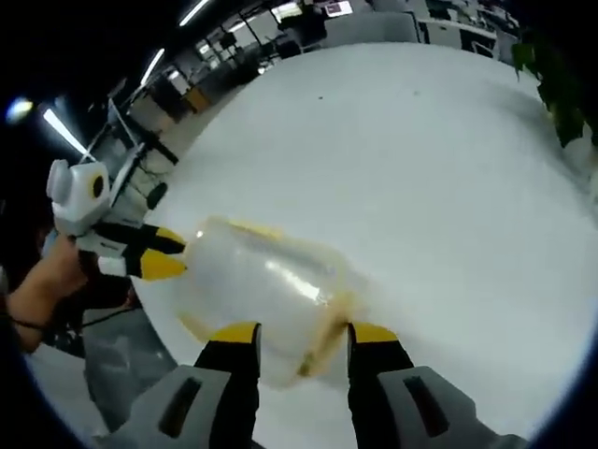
Which of pixel (319, 398) and pixel (202, 344) is at the greater distance from the camera?
(A) pixel (202, 344)
(B) pixel (319, 398)
Answer: (A) pixel (202, 344)
Need the farther of pixel (243, 183) and pixel (376, 311) from the camera.
(A) pixel (376, 311)
(B) pixel (243, 183)
Answer: (B) pixel (243, 183)
Please estimate how far pixel (319, 398) lies from pixel (167, 361).
(A) 288 mm
(B) 189 mm
Answer: (A) 288 mm
Checking: how far is pixel (243, 183) from pixel (156, 118)?
(A) 3649 mm
(B) 5910 mm
(C) 2253 mm
Answer: (B) 5910 mm
Relative to pixel (167, 361), how far back does pixel (156, 118) sit?
(A) 3427 mm
(B) 1613 mm
Answer: (A) 3427 mm
what is distance of pixel (362, 149) to the camera
(A) 259 mm
(B) 409 mm
Answer: (A) 259 mm
